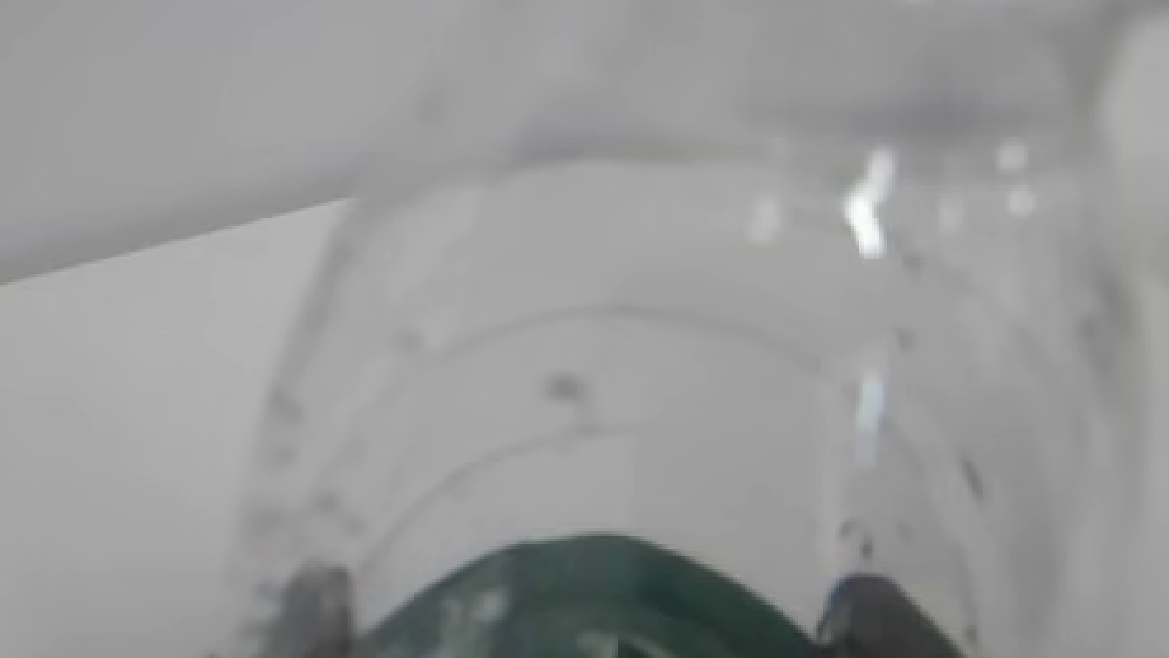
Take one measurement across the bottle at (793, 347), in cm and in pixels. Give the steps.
Actual size ~ 19.4 cm
Opposite edges: (318, 284), (1134, 393)
Apparent size = sqrt((1134 - 318)**2 + (393 - 284)**2) = 823 px
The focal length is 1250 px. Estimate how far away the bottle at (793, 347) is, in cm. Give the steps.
Depth = focal length * actual size / apparent size = 1250 * 19.4 / 823 = 29.5 cm
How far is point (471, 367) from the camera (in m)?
0.279
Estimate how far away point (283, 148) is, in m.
0.324
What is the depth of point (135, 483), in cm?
23.5
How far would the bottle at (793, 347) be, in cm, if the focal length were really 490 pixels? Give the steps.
Depth = focal length * actual size / apparent size = 490 * 19.4 / 823 = 11.6 cm
